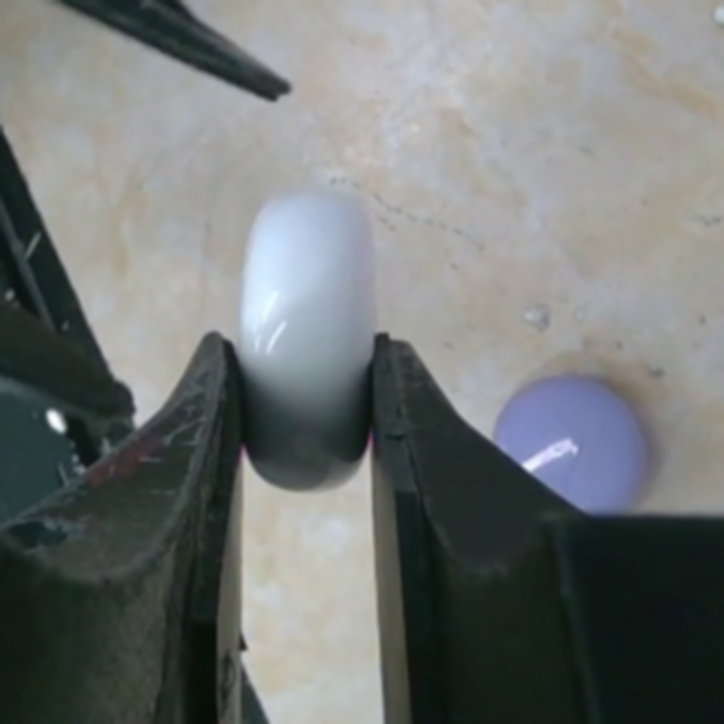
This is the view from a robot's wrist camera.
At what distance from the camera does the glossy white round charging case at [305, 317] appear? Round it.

about 5 in

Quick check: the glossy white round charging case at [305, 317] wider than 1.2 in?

no

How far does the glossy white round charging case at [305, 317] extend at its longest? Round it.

about 2 in

